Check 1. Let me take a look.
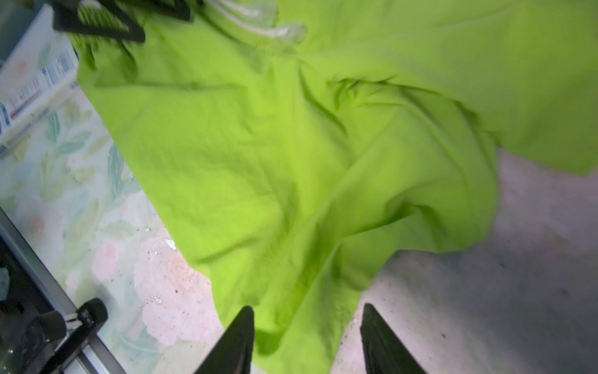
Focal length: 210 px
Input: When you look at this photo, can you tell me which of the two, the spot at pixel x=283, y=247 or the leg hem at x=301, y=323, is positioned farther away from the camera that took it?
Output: The spot at pixel x=283, y=247
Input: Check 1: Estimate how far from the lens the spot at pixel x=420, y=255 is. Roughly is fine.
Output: Approximately 18 centimeters
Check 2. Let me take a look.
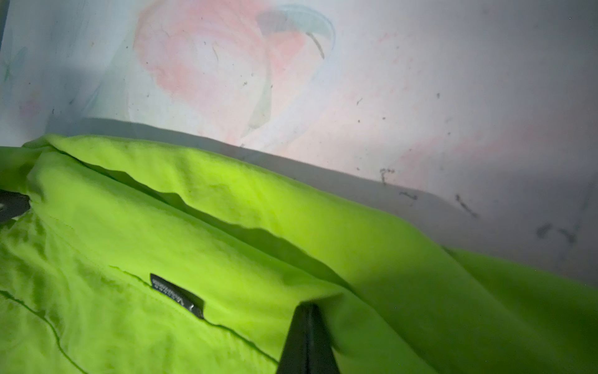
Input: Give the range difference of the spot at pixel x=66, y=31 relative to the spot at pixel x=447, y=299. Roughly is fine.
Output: Approximately 16 centimeters
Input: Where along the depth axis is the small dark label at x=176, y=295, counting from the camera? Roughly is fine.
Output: Approximately 12 centimeters
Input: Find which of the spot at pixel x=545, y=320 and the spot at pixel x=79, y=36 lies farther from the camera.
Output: The spot at pixel x=79, y=36
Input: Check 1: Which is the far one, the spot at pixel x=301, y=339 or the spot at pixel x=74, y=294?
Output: The spot at pixel x=74, y=294
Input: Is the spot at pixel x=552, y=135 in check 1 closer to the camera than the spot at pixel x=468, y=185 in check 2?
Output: No
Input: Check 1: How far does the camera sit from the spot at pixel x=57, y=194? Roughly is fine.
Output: Approximately 26 centimeters
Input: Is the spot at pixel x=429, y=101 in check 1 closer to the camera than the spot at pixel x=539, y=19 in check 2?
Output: No
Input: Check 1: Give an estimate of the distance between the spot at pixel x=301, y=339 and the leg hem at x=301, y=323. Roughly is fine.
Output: Approximately 1 centimeter
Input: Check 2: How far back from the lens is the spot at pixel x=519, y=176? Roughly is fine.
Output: Approximately 7 centimeters
